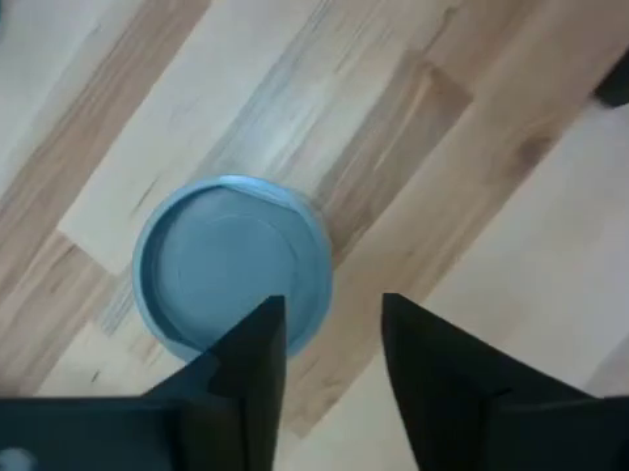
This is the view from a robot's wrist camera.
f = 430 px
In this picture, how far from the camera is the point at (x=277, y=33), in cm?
21.1
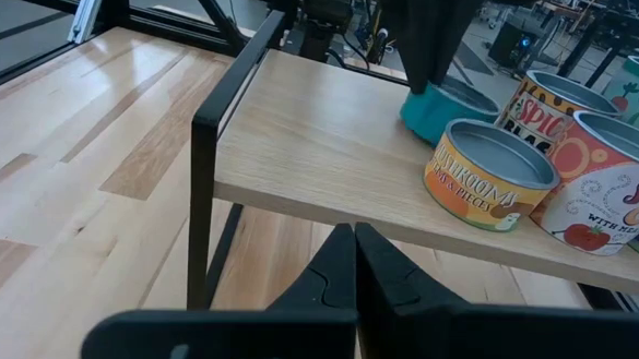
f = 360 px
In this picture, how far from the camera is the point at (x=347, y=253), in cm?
8.1
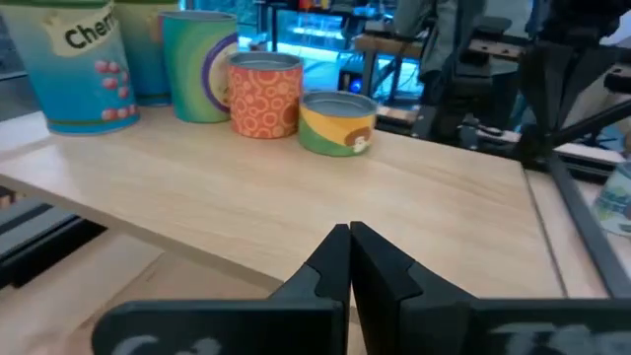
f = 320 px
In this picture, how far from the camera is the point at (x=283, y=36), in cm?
378.9
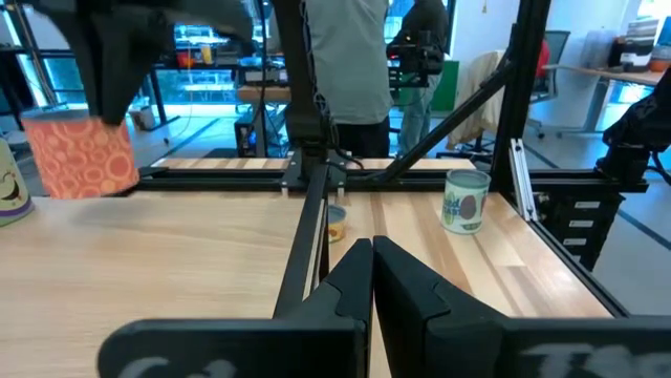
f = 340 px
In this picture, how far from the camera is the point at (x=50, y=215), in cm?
28.4
